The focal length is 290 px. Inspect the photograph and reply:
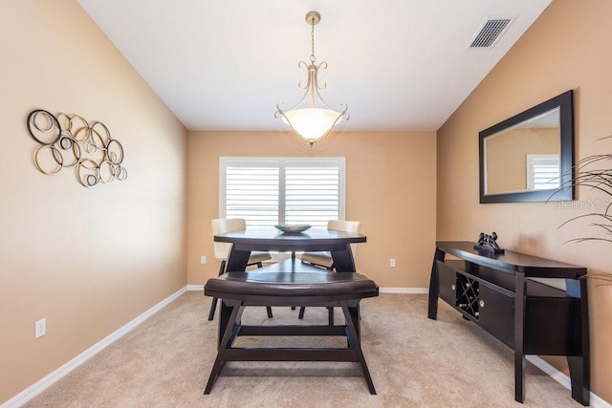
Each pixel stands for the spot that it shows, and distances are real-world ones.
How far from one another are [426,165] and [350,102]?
1454mm

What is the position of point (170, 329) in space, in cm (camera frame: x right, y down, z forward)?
(-126, 116, 268)

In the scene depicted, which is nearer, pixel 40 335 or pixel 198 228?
pixel 40 335

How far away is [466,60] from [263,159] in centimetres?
254

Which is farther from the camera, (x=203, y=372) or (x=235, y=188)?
(x=235, y=188)

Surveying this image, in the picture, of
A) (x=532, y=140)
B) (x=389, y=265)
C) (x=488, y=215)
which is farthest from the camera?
(x=389, y=265)

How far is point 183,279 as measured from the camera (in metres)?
3.82

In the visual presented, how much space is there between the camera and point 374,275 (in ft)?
12.9

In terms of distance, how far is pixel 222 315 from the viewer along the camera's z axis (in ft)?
6.48

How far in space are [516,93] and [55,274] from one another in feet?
12.2

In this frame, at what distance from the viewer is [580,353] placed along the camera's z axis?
1.67 metres

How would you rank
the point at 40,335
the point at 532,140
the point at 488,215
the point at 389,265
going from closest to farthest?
the point at 40,335
the point at 532,140
the point at 488,215
the point at 389,265

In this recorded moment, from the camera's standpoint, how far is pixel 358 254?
3953 mm

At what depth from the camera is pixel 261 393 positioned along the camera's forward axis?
5.77 ft

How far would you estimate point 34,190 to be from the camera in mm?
1759

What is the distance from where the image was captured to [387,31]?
2328 millimetres

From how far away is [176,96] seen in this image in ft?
10.5

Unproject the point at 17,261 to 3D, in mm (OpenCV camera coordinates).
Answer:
(-1655, 329, 1655)

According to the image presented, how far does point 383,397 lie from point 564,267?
1.32m

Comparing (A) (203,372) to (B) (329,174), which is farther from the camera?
(B) (329,174)

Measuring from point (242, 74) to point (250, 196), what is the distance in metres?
1.63

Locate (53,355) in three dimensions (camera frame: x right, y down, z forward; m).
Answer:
(-1.65, 0.99, 1.88)

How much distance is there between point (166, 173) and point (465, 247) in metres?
3.21
